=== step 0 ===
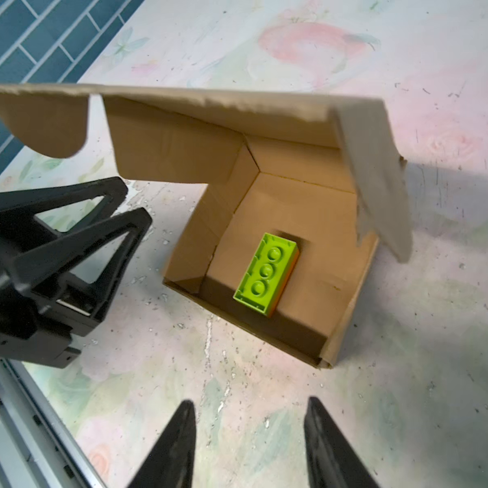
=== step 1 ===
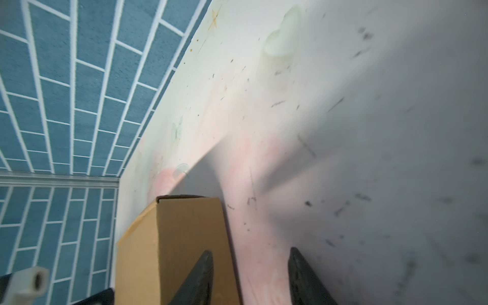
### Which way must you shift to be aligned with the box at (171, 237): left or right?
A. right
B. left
B

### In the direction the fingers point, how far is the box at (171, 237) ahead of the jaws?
1.8 centimeters.

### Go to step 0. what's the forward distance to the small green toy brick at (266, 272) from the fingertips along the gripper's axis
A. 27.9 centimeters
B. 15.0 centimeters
B

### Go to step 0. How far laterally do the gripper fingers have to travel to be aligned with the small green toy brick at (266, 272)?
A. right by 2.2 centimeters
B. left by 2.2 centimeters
A

